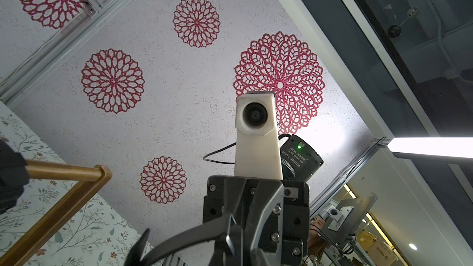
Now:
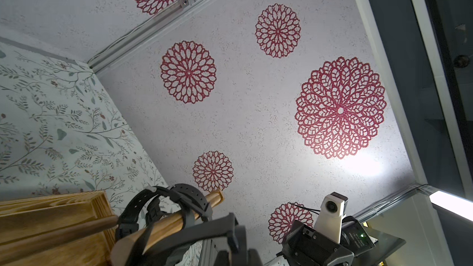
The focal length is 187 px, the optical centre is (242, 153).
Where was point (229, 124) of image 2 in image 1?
[169, 125]
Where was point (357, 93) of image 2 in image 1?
[291, 65]
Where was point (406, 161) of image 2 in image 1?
[359, 120]
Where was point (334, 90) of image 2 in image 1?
[268, 66]
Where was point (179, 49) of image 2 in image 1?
[98, 59]
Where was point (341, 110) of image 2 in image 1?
[280, 84]
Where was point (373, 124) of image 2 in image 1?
[316, 91]
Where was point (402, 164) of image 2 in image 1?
[357, 124]
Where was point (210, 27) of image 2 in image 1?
[127, 31]
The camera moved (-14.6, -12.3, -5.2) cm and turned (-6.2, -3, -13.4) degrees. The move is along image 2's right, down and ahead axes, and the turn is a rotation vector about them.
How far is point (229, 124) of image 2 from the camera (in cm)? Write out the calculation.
Match in image 1: (169, 125)
Lens distortion: small
Corrected for the turn = (169, 125) rotated by (6.2, 3, 13.4) degrees = (189, 89)
Shift in x = 189 - 229 = -40 px
Pixels from centre = 189 - 242 = -53 px
Depth = (focal length × move right - pixels from centre × move ahead) / shift = (187 × (-14.6) - (-53) × (-5.2)) / (-40) = (-2730.2 - 275.6) / (-40) = -3005.8 / (-40) = 75.1 cm
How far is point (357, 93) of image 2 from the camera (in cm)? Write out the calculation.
Match in image 1: (291, 65)
Lens distortion: small, but non-square pixels can throw off triangulation
Depth ≈ 74.4 cm
